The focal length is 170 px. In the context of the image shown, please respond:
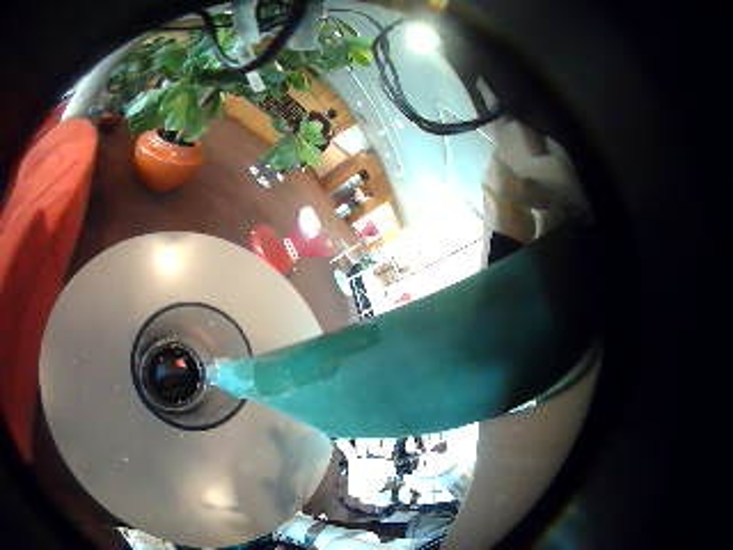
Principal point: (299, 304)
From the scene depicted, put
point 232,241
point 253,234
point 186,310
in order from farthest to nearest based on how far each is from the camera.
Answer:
point 232,241 → point 253,234 → point 186,310

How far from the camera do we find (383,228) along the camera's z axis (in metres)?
5.014

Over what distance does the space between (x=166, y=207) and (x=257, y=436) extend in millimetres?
1819

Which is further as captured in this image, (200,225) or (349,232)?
(349,232)

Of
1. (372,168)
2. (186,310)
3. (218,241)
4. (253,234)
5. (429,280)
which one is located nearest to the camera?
(186,310)

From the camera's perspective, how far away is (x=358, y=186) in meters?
5.495

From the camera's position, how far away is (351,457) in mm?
247

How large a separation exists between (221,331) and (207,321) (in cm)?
1.9

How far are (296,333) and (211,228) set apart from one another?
1497mm

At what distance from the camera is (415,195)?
3.781m

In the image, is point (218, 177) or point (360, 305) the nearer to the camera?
point (218, 177)

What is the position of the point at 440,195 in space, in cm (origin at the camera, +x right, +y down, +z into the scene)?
(345.2, -266.0, 291.3)

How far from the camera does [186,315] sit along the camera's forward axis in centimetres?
16.3

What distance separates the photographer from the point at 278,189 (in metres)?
3.060

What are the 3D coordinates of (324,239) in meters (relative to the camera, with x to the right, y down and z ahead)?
(0.208, -0.544, 1.360)

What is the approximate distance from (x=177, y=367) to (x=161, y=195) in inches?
70.92

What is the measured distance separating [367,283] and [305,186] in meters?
3.503

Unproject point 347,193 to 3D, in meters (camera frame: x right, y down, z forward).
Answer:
(1.867, -4.344, 5.817)

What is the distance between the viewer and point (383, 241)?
4.640m

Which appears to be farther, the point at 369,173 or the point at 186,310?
the point at 369,173

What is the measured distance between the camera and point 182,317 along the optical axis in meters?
0.166

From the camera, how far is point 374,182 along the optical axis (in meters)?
5.124

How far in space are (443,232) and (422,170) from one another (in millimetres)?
1744
